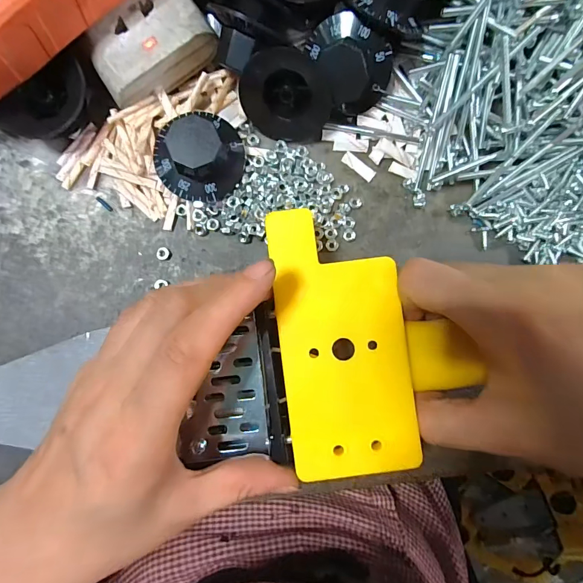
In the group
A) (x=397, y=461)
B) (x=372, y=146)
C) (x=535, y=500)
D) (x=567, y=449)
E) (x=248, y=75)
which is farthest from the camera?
(x=535, y=500)

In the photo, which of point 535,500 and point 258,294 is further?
point 535,500

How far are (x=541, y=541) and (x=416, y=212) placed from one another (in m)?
1.051

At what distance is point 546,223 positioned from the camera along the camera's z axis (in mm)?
219

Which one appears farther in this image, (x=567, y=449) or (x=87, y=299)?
(x=87, y=299)

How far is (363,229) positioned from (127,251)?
0.136 meters

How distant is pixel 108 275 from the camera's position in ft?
0.689

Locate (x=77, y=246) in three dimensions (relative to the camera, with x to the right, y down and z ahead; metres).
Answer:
(-0.120, -0.025, 0.209)

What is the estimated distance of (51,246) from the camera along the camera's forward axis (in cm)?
20.9

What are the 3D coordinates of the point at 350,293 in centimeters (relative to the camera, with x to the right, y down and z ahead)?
(2.8, 0.1, 17.5)

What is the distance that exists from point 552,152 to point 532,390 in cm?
14.9

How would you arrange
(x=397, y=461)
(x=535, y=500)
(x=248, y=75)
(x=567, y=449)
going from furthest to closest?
(x=535, y=500) > (x=248, y=75) > (x=397, y=461) > (x=567, y=449)

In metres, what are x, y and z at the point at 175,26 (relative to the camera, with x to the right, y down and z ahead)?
(-0.058, -0.132, 0.185)

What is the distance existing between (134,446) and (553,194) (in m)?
0.248

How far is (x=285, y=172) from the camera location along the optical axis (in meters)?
0.214

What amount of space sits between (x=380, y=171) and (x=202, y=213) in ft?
0.352

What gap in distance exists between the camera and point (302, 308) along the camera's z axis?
0.174 metres

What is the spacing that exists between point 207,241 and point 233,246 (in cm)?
1.5

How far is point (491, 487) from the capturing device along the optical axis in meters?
0.928

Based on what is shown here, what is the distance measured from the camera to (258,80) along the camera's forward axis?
0.197 meters

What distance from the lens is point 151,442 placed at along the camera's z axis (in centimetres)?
13.0

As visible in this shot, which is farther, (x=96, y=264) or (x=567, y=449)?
(x=96, y=264)

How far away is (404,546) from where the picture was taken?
1.018ft
